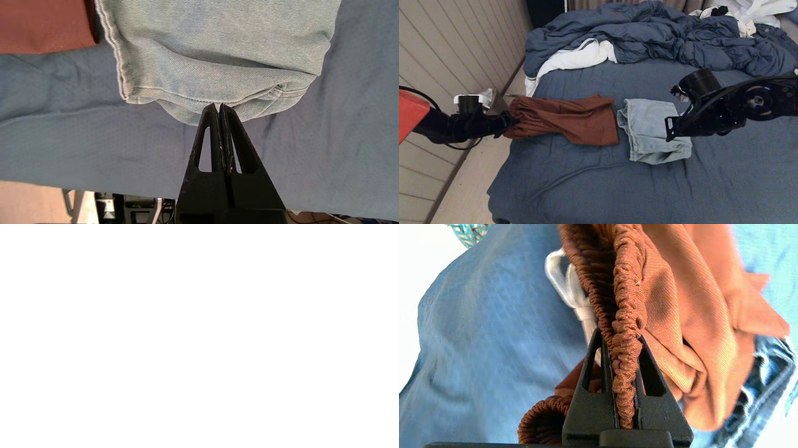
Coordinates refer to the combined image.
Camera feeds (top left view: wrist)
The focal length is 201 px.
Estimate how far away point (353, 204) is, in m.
0.387
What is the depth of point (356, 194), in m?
0.375
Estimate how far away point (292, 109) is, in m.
0.298
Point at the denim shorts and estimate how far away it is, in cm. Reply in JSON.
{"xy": [218, 46], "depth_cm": 19.5}
